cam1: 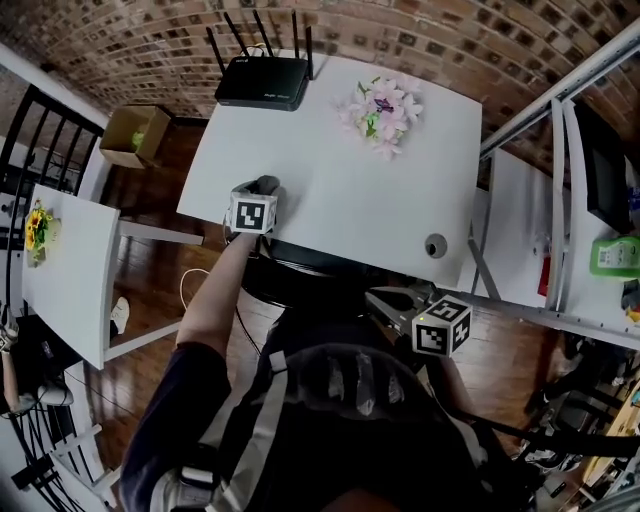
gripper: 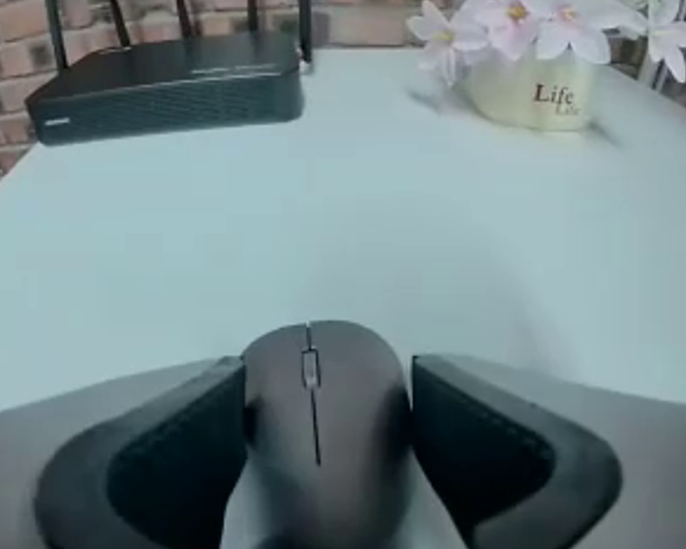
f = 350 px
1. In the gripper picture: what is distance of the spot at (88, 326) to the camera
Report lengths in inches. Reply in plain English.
Its depth is about 5.8 in.
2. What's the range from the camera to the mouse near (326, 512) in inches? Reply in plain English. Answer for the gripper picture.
I'd estimate 3.4 in.
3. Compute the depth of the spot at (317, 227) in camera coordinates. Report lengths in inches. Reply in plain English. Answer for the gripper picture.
Somewhere near 7.7 in.
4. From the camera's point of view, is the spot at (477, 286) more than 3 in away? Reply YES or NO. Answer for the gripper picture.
YES
